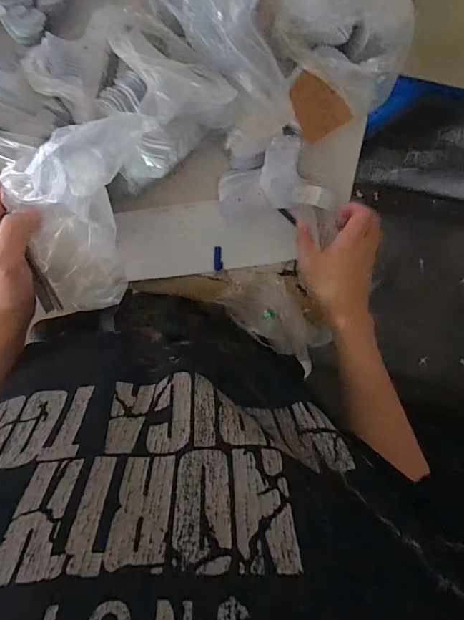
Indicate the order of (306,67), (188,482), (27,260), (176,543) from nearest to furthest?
(176,543), (188,482), (27,260), (306,67)

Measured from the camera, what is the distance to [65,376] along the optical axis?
0.36 m

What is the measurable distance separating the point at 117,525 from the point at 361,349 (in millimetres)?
318

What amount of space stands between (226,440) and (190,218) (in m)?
0.37

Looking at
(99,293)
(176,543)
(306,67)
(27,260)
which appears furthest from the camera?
(306,67)

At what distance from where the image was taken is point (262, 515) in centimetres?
24.1

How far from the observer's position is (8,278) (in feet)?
1.09

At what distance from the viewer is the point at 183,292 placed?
0.58 m

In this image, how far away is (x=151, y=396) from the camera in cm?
32.4

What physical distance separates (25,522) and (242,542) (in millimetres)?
120

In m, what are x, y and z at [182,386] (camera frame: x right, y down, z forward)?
(-0.038, 0.055, 0.321)

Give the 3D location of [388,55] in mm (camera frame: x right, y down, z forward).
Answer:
(178, -291, 441)

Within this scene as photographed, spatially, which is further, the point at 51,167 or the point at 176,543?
the point at 51,167

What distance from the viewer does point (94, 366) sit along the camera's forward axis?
365 mm

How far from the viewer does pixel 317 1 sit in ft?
1.37

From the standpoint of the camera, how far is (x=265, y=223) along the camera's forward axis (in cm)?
70.9

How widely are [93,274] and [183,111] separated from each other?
8.01 inches

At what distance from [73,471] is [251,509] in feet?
0.36

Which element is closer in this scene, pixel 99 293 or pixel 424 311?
pixel 99 293

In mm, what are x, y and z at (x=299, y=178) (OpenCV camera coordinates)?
(86, -172, 516)

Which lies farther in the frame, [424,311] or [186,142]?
[424,311]

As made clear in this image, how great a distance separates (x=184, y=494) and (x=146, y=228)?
399 mm

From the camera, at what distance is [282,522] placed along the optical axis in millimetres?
239
